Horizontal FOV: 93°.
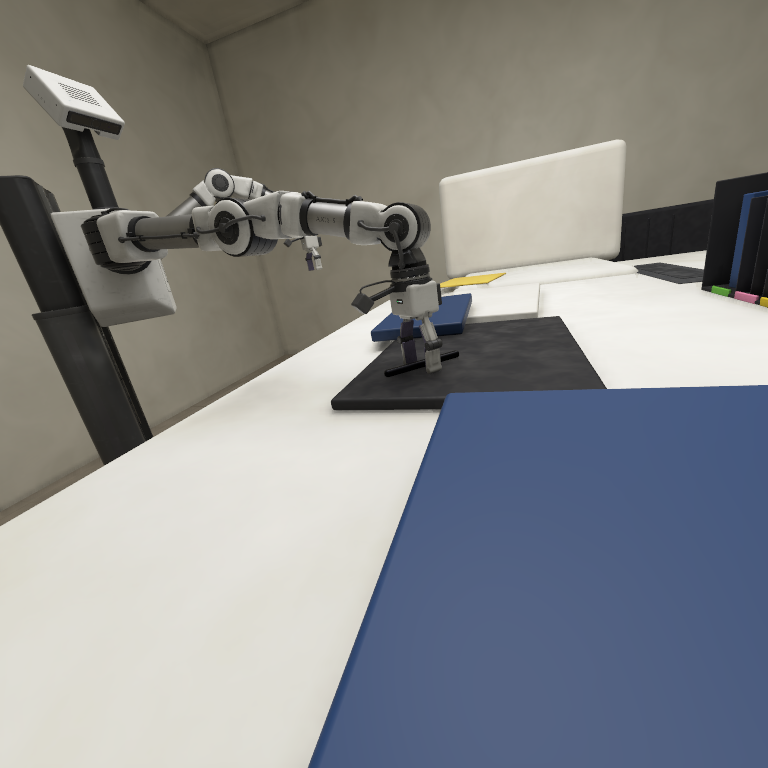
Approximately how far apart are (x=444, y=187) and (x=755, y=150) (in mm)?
2423

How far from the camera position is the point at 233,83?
11.133ft

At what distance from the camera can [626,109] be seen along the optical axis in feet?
8.825

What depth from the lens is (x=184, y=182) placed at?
304.7 cm

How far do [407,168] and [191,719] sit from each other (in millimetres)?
3725

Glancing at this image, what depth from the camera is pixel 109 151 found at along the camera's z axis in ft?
8.085

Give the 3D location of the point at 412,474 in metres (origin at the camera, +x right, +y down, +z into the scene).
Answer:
(0.029, 0.093, 0.372)

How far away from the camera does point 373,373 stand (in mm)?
647

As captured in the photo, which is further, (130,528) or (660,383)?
(660,383)

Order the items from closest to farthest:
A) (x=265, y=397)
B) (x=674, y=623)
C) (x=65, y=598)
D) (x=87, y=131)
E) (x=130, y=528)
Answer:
(x=674, y=623) → (x=65, y=598) → (x=130, y=528) → (x=265, y=397) → (x=87, y=131)

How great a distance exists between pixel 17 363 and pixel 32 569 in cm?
234.8

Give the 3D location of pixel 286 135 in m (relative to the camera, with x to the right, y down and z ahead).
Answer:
(-0.927, -2.363, 3.428)

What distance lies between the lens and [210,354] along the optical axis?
3.241 meters

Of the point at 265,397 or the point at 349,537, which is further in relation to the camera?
the point at 265,397

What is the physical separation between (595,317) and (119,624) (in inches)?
38.47

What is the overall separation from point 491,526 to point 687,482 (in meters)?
0.114

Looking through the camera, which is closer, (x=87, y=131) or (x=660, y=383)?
(x=660, y=383)

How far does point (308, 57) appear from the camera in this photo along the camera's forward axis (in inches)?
123.82

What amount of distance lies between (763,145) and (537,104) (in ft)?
5.224

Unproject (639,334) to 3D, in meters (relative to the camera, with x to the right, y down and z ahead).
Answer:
(0.488, -0.095, 0.689)

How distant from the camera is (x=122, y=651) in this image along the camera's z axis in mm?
235

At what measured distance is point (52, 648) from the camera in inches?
9.65

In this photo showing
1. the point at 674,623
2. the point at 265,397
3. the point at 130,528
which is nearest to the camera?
the point at 674,623
